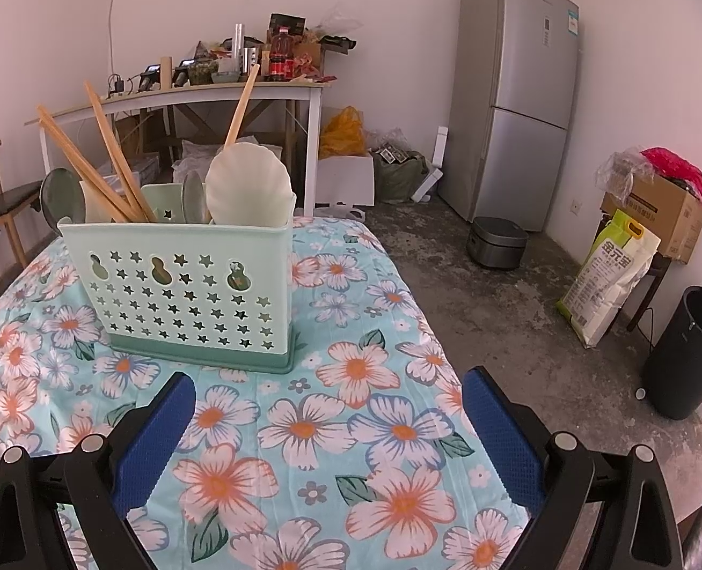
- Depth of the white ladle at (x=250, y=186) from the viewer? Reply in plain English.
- Somewhere near 21.9 centimeters.
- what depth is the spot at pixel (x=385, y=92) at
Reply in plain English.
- 191.1 centimeters or so.
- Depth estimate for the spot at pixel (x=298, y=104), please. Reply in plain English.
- The spot at pixel (x=298, y=104) sits about 173.4 centimeters away.
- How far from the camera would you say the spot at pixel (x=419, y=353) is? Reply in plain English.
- Close to 30.2 centimeters.
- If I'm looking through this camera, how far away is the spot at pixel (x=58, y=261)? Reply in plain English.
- About 32.7 centimeters.
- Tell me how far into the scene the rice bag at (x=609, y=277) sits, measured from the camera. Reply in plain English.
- The depth is 98.9 centimeters.
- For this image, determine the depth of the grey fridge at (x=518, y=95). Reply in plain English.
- Roughly 145.0 centimeters from the viewpoint.
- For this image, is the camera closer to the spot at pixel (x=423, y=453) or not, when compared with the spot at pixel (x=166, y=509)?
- No.
